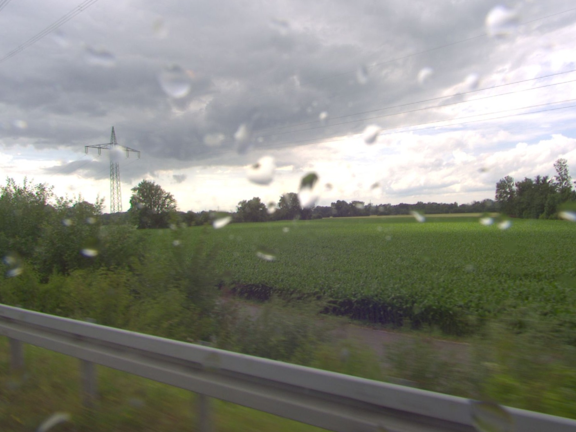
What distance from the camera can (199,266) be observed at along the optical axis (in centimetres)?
1217

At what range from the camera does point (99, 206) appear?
14.5m

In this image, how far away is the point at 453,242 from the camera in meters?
57.3

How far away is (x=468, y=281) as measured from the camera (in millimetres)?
24308

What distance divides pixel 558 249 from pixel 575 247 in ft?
7.25

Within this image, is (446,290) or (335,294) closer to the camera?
(446,290)

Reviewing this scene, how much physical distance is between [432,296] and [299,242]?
47.7 meters

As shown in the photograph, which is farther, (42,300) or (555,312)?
(555,312)

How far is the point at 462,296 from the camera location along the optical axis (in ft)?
66.4

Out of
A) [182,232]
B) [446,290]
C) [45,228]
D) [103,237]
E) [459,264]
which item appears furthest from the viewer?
[459,264]

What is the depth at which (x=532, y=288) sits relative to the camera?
893 inches

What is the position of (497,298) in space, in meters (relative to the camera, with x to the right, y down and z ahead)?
(10.65, 3.99, 19.73)

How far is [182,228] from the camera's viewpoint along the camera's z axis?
34.8 feet

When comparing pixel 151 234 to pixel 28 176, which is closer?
pixel 151 234

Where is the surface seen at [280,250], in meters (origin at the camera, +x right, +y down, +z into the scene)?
(-0.96, 4.47, 53.56)

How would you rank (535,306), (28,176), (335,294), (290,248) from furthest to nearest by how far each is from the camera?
(290,248) > (335,294) > (28,176) > (535,306)

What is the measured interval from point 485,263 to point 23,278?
31279 mm

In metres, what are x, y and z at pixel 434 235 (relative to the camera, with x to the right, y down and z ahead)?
(27.46, 3.50, 73.61)

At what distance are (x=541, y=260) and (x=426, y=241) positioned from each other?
86.8ft

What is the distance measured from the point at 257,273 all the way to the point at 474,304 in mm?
17755

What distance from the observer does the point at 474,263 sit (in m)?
32.7

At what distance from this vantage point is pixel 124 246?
14.2 metres

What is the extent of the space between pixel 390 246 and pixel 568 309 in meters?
37.3
